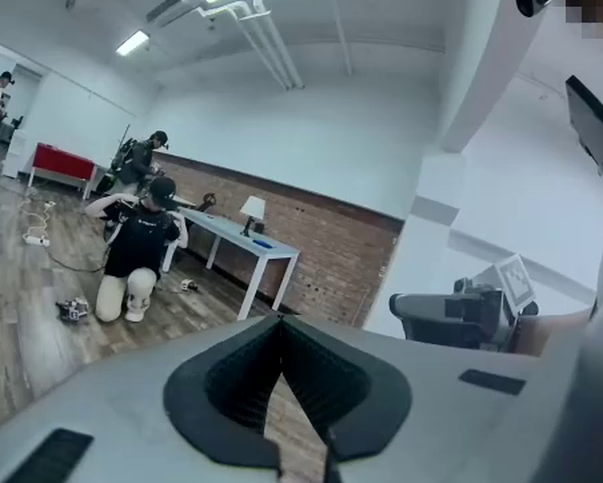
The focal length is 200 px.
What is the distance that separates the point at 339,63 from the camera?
6.573ft

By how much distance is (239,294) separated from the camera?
232.8 centimetres

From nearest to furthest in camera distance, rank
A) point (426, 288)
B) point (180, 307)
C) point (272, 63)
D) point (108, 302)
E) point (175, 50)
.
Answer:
point (108, 302) < point (180, 307) < point (426, 288) < point (272, 63) < point (175, 50)

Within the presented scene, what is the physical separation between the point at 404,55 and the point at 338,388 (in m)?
2.798

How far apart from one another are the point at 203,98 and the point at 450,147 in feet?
12.702

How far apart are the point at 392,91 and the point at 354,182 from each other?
4.114 ft

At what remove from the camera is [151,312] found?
4.146ft

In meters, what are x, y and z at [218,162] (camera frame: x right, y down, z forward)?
(-1.216, -1.162, 2.664)

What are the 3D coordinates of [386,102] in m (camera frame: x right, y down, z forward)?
(1.025, -1.576, 1.960)

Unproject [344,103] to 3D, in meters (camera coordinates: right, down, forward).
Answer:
(0.563, -1.646, 2.109)

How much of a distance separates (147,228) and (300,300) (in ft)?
5.593

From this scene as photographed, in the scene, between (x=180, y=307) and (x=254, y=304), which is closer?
(x=180, y=307)

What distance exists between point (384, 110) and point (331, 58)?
986 mm

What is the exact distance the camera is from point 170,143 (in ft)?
10.172

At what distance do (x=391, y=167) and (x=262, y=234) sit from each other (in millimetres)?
1659

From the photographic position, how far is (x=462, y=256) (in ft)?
5.669

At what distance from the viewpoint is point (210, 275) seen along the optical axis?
2468mm

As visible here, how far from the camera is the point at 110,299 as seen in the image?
948 millimetres

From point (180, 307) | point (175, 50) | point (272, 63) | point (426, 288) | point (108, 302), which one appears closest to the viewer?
point (108, 302)

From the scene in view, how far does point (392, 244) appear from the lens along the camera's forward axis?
2.011 metres

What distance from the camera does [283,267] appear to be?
7.653 ft

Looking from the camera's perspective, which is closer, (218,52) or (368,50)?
(368,50)

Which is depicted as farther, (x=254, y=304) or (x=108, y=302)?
(x=254, y=304)
